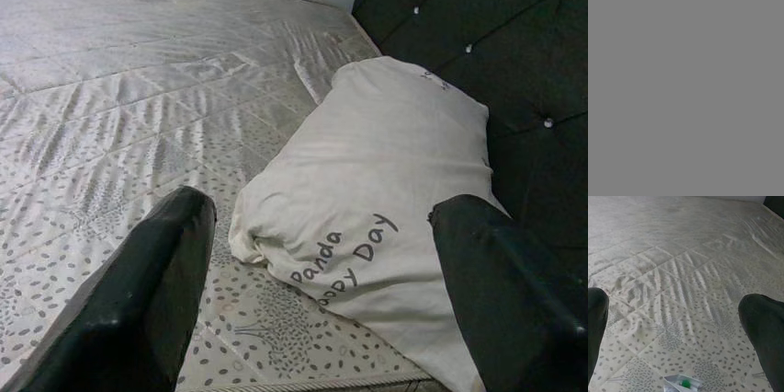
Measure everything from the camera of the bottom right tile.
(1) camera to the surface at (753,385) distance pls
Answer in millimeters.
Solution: It's about 467 mm away.
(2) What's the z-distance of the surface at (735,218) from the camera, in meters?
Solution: 1.242 m.
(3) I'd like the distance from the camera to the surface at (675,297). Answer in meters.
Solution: 0.616 m or so.
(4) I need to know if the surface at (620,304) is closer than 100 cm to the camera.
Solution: Yes
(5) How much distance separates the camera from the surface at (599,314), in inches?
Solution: Around 3.3 in.
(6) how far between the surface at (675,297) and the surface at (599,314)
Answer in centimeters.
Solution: My estimate is 53.2 cm.
